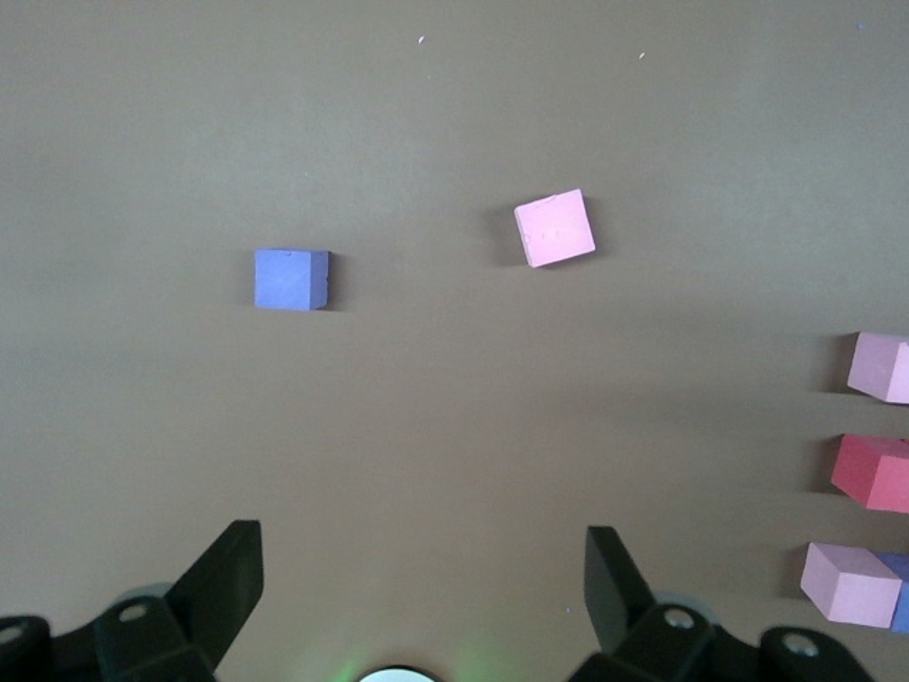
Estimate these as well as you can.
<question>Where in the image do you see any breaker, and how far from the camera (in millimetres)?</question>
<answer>Not found</answer>
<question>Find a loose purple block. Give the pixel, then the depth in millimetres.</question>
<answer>290,277, 555 millimetres</answer>
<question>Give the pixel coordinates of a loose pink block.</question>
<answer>556,228</answer>
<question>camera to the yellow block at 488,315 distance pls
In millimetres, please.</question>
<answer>No yellow block in view</answer>
